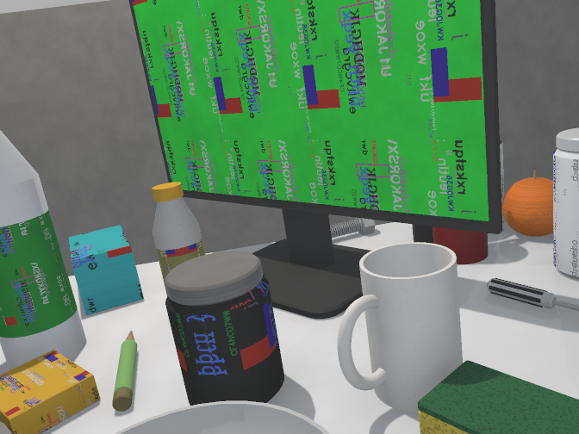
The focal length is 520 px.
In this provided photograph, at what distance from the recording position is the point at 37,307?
0.523 metres

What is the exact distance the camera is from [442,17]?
0.437m

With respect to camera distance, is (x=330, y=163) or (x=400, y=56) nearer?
(x=400, y=56)

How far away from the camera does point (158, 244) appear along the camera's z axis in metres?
0.553

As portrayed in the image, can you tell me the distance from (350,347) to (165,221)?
0.263m

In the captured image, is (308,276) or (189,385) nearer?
(189,385)

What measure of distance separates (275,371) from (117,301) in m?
0.312

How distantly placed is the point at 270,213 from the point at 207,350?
628mm

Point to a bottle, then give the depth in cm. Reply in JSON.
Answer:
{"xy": [8, 228], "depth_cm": 49.8}

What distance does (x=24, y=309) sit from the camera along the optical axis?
518 millimetres

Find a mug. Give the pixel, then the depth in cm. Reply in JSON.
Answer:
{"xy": [405, 322], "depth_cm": 36.4}

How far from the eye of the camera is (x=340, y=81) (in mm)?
531

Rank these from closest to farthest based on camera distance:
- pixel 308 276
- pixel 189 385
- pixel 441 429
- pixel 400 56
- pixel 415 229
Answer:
pixel 441 429 < pixel 189 385 < pixel 400 56 < pixel 308 276 < pixel 415 229

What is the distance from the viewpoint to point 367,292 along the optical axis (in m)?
0.380

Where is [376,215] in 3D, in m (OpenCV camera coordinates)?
(0.093, -0.001, 0.551)

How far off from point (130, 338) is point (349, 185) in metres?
0.277

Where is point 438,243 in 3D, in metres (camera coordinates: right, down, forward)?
(0.183, 0.032, 0.637)

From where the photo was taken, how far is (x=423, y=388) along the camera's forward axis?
0.377 metres

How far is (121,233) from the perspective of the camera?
2.331 ft
